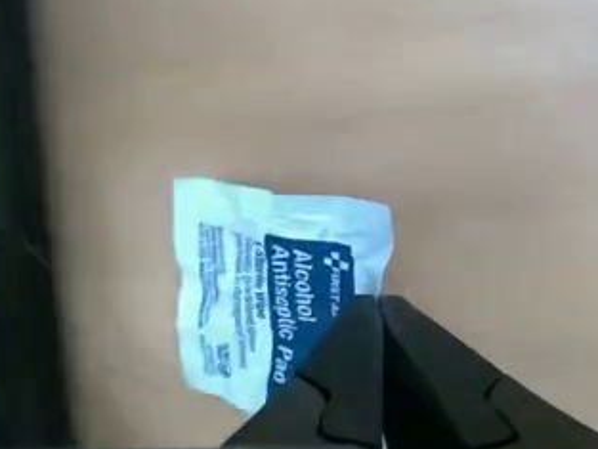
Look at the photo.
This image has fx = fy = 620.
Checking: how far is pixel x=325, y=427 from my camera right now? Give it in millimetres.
62 mm

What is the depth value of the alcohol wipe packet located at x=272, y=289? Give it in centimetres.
14 cm

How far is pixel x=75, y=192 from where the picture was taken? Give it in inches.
6 in

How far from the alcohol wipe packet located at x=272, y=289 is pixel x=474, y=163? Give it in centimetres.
5 cm

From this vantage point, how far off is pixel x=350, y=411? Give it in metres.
0.07 m

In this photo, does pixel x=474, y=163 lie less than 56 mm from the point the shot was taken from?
No

